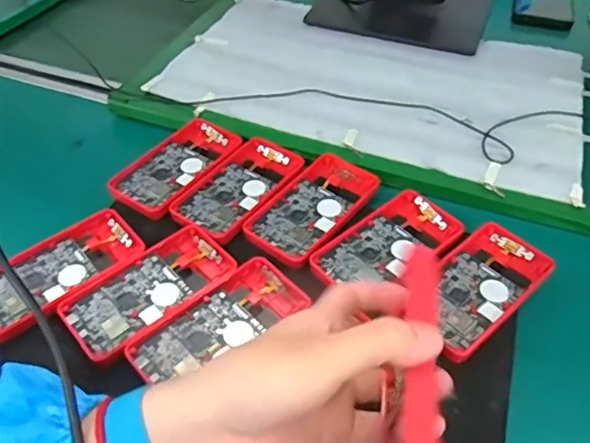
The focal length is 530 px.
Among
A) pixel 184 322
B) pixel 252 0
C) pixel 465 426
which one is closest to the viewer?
pixel 465 426

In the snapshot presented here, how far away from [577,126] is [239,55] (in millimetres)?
380

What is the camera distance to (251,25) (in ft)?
2.242

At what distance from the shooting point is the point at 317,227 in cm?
44.2

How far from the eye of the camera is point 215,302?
1.268 feet

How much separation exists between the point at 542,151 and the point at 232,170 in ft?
0.972

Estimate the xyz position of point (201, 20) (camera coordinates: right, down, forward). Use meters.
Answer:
(-0.124, -0.267, 0.708)

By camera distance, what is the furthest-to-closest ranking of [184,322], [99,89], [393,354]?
[99,89]
[184,322]
[393,354]

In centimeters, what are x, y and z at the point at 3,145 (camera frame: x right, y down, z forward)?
(-31.1, -8.0, 56.0)

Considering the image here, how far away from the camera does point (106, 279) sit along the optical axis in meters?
0.396

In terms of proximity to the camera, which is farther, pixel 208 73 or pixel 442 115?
pixel 208 73

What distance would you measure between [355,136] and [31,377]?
35.9cm

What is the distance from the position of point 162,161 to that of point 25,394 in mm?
277

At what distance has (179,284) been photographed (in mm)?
396

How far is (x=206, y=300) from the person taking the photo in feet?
1.267

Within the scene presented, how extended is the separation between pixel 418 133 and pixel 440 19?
25.5 centimetres

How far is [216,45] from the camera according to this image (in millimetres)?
650

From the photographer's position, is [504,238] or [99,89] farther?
[99,89]

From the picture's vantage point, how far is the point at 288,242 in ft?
1.404

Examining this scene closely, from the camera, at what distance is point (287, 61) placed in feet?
2.080

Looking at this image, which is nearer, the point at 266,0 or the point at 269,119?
the point at 269,119

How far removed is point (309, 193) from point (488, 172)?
0.168 meters

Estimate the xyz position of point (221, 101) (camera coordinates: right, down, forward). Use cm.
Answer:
(-7.7, -12.6, 55.9)
